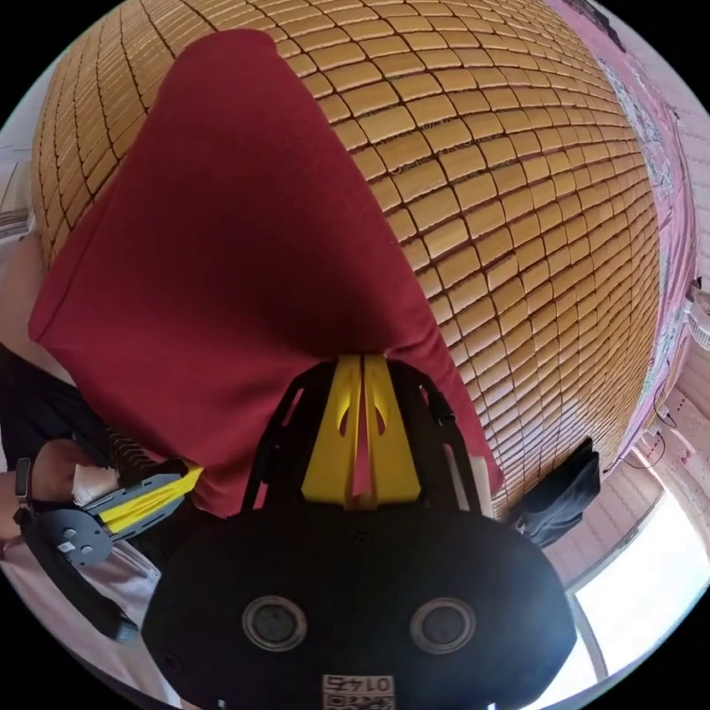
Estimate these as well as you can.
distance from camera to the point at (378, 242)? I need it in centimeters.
Maybe 12.5 centimeters.
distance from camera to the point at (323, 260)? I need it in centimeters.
Maybe 12.6 centimeters.
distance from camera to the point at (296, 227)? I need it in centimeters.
Maybe 11.7 centimeters.
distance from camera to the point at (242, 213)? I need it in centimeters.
Maybe 11.0 centimeters.
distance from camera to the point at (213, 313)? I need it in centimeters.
Maybe 13.0 centimeters.
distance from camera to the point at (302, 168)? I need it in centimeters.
Maybe 10.3 centimeters.
